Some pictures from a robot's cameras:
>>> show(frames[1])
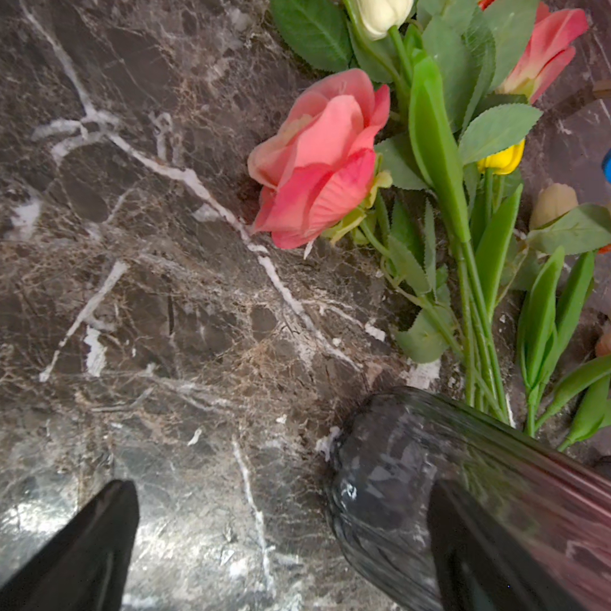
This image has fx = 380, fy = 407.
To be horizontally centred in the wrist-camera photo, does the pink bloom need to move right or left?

left

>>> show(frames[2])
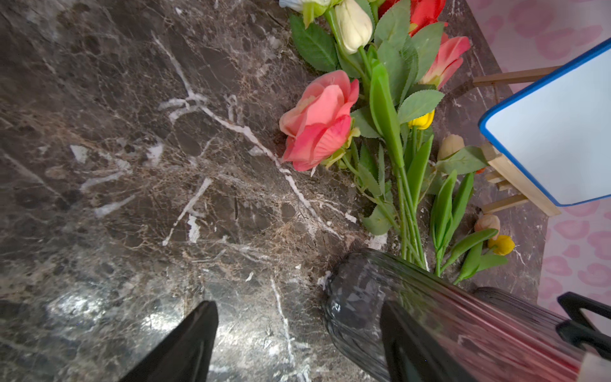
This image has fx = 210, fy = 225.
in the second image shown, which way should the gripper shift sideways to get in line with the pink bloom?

right

